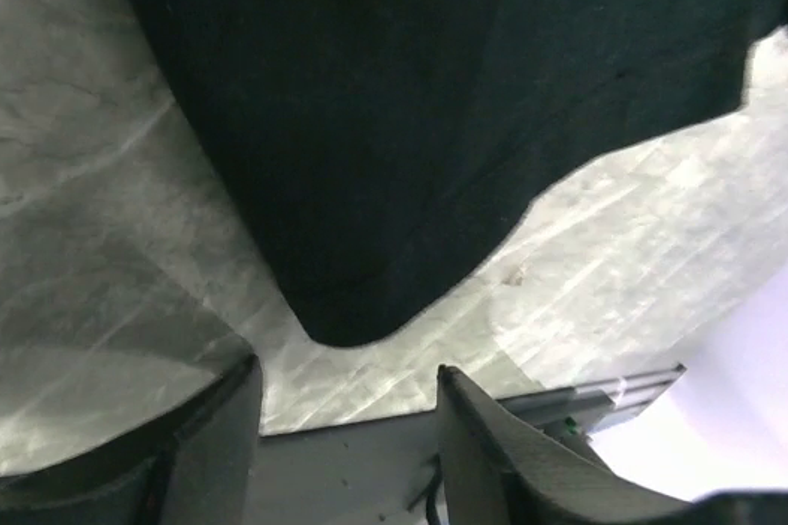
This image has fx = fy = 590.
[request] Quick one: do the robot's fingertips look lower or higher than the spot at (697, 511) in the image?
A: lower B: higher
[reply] B
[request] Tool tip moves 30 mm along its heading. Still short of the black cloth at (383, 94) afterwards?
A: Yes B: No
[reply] B
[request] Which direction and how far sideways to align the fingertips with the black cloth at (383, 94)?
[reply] Right by 8 mm
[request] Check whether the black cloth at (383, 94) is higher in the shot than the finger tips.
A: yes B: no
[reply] A
